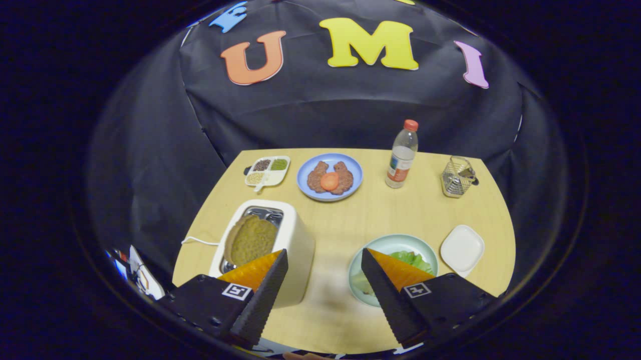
farther from camera: the blue plate at (306, 182) or the pale green plate at (388, 243)? Answer: the blue plate
Calculate the distance from the wooden table at (370, 215) to the blue plate at (306, 182). A rough figure will do. Answer: roughly 22 centimeters
Say the depth of the cream toaster at (300, 250). A rough figure will do. Answer: roughly 25 centimeters
I want to know how far point (402, 157) is from the camera. A rough figure will do. Answer: roughly 36 centimeters
the camera and the wooden table at (370, 215) less than 100 centimeters apart? (yes/no) Answer: yes
Depth estimate for point (275, 256), please. A rough figure will do. Answer: roughly 13 centimeters
how about point (314, 80), is it farther than 40 centimeters from the camera
(yes/no) Answer: yes
What's the distance from my viewpoint to point (231, 91)? A rough figure will do. Answer: roughly 52 centimeters
